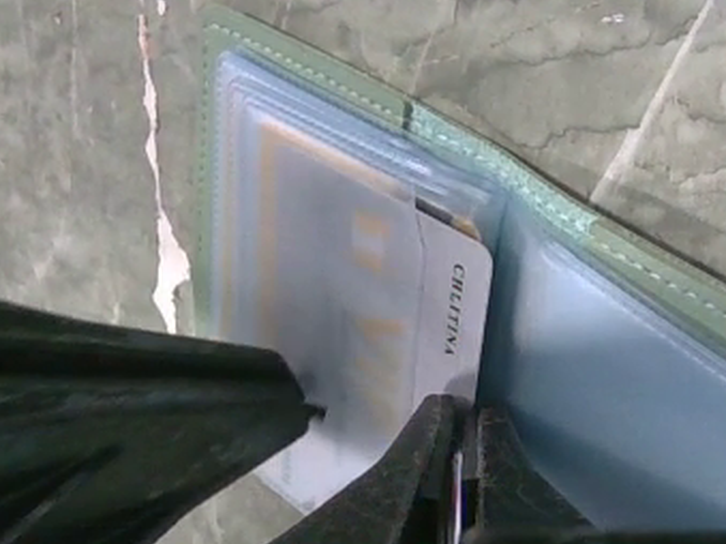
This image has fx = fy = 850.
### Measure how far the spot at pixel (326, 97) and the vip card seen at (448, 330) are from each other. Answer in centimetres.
The distance from the spot at pixel (326, 97) to the vip card seen at (448, 330) is 5.3 cm.

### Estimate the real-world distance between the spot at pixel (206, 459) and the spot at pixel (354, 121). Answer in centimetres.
As the crow flies, the spot at pixel (206, 459) to the spot at pixel (354, 121) is 7.1 cm.

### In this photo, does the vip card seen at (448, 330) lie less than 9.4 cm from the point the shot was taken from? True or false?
false

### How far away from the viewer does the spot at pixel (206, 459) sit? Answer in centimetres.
Along the camera's viewing axis, the spot at pixel (206, 459) is 16.8 cm out.

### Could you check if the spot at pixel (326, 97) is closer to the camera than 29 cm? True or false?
true

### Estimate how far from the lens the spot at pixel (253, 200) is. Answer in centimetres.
In this image, the depth of the spot at pixel (253, 200) is roughly 18.8 cm.

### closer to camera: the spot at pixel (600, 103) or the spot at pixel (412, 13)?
Of the spot at pixel (600, 103) and the spot at pixel (412, 13), nearest the camera position is the spot at pixel (600, 103).

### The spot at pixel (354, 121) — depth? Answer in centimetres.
The spot at pixel (354, 121) lies at roughly 16.2 cm from the camera.

